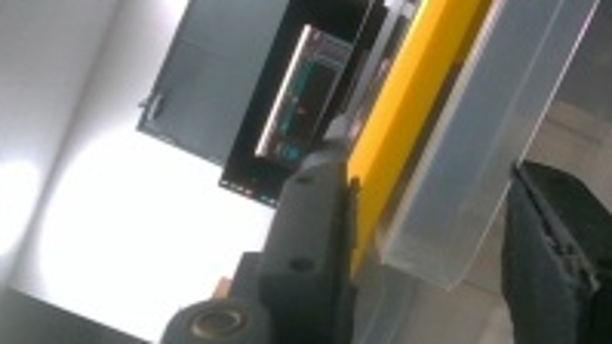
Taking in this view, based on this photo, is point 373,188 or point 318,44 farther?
point 318,44

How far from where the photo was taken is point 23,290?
4.79 m

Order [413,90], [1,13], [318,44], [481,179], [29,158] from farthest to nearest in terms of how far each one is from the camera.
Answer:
[29,158], [1,13], [318,44], [413,90], [481,179]

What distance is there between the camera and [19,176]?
14.423 ft

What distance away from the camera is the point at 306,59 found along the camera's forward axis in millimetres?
1684

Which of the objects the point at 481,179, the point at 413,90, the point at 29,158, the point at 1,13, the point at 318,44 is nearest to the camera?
the point at 481,179

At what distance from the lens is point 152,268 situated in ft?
15.38

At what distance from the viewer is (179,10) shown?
15.112ft

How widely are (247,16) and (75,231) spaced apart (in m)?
1.90

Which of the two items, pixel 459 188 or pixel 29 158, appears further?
pixel 29 158

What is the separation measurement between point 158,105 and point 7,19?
1.13m

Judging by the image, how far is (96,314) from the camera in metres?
4.74

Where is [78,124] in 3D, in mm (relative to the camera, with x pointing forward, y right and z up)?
(4723, -1547, 327)

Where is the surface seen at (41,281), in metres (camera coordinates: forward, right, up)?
(4.771, -1.815, -0.756)

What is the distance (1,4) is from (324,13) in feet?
8.19

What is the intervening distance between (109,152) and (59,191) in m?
0.44

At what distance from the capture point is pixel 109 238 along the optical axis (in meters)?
4.71

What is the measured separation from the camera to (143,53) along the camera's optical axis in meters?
4.65

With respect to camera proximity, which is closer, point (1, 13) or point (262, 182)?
point (262, 182)

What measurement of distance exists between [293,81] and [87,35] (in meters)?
3.19

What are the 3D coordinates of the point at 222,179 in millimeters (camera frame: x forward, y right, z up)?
(1756, -210, -20)

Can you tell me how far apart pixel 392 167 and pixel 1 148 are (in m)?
4.34

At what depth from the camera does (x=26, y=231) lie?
4.78 metres
